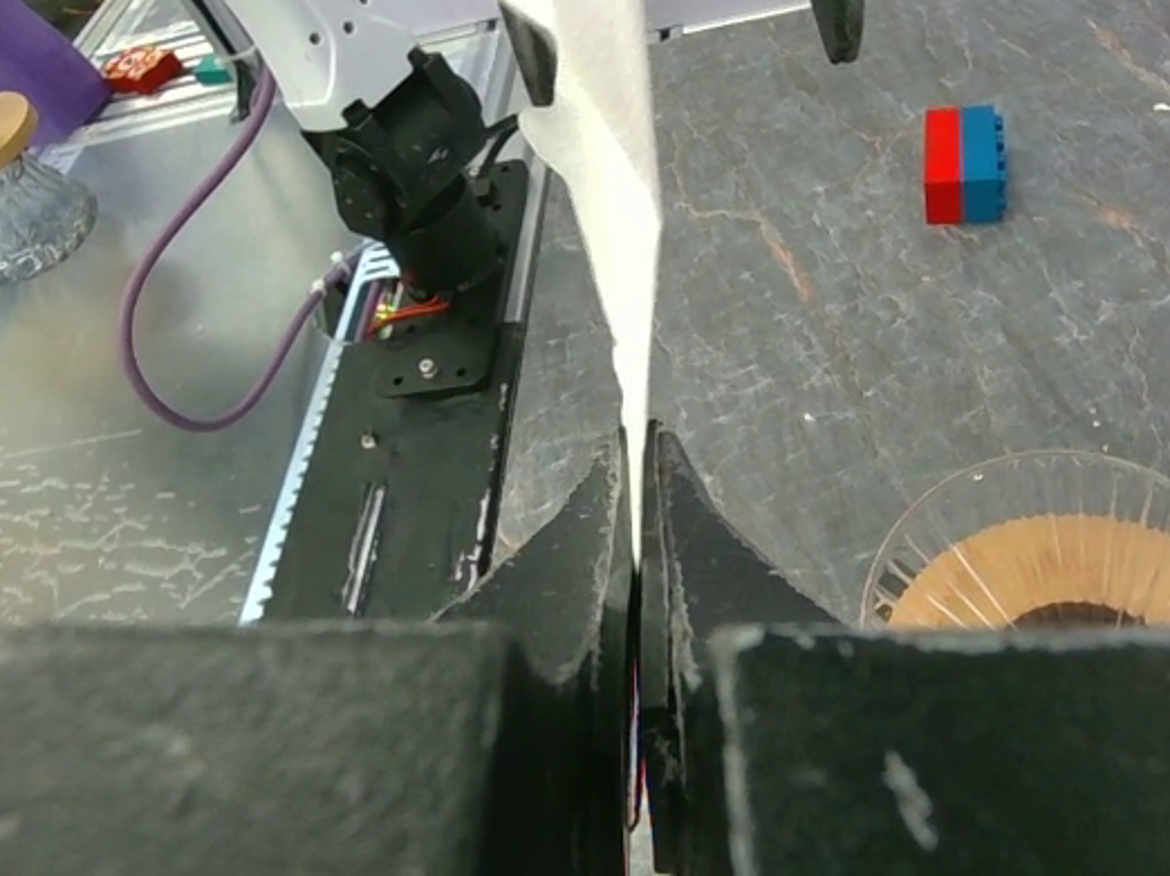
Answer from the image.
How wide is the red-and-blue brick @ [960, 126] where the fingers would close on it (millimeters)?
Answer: 41 mm
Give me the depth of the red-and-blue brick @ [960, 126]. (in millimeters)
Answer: 543 mm
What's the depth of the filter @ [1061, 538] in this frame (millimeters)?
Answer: 311 mm
